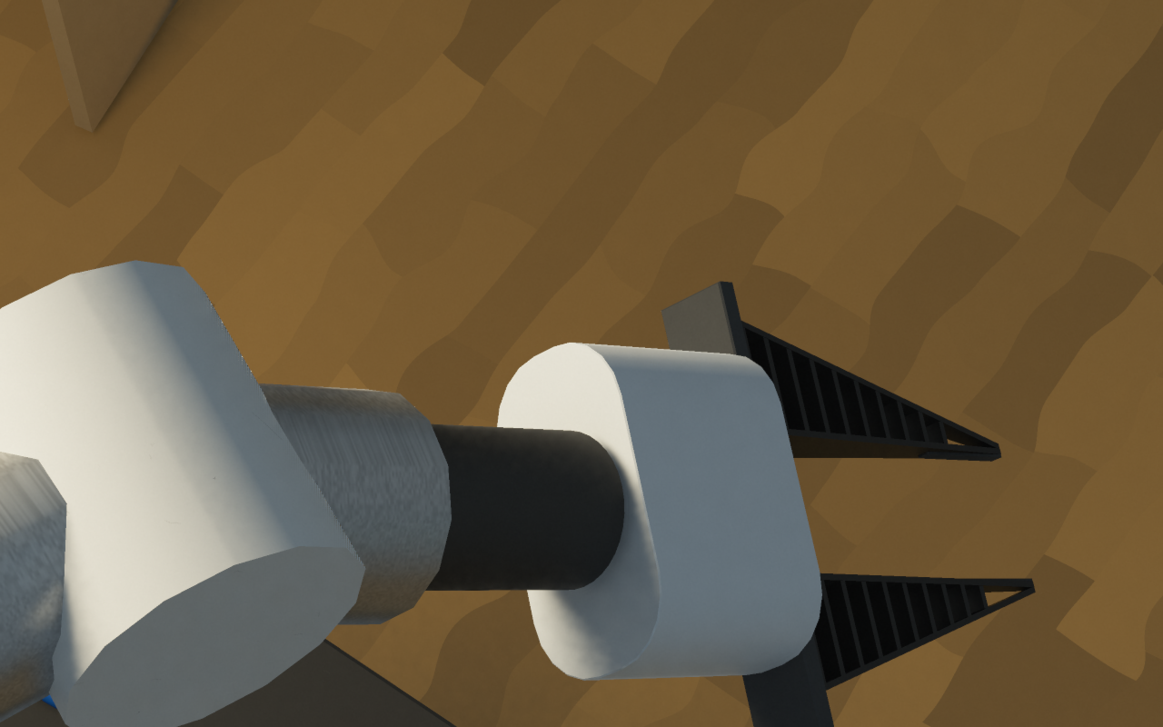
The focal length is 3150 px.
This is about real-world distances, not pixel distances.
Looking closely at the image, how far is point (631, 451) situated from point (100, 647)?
0.177 m

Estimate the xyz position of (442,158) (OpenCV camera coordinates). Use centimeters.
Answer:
(-9.7, -14.4, 221.4)

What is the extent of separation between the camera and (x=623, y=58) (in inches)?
88.64

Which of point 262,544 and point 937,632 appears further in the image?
point 937,632

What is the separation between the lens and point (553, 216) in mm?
2194

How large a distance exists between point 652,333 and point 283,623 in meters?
1.453

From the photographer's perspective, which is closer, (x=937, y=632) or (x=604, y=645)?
(x=604, y=645)

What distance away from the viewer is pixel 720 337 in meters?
0.861

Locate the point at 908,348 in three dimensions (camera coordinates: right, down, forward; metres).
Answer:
(0.223, -0.010, 2.149)

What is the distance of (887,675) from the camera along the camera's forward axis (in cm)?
204.3

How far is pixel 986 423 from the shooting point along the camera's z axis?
2.124m

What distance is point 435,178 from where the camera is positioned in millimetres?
2207

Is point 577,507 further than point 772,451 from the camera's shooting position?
No

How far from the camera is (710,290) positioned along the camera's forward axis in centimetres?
86.4

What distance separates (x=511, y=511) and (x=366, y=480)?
5.3cm

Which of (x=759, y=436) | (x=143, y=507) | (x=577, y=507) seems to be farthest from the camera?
(x=759, y=436)

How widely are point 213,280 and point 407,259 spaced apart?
13.4 cm

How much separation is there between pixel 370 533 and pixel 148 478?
68mm

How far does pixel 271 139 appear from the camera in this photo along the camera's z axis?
87.41 inches

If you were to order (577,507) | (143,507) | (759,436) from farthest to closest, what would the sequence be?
(759,436), (577,507), (143,507)

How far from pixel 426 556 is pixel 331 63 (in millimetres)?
1537

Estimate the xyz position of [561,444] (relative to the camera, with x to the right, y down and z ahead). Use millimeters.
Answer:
(-5, 20, 790)

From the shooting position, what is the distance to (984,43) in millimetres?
2259
